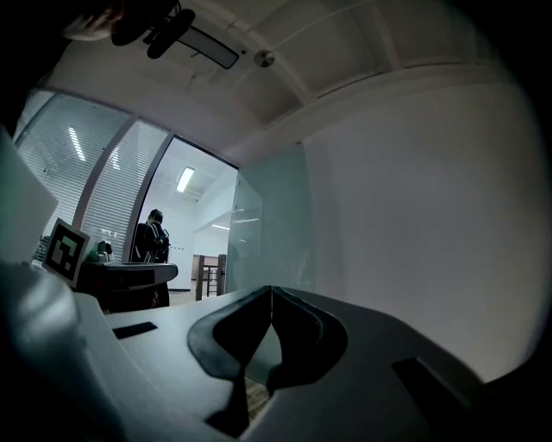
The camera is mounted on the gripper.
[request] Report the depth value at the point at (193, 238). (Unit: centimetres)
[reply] roughly 418.8 cm
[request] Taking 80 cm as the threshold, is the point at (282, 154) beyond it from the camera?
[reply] yes
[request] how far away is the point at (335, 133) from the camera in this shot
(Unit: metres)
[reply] roughly 1.104 m
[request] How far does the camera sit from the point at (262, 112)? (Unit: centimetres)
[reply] roughly 211.0 cm
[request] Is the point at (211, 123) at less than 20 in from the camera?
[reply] no
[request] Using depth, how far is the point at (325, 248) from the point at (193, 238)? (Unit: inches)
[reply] roughly 181.3 in
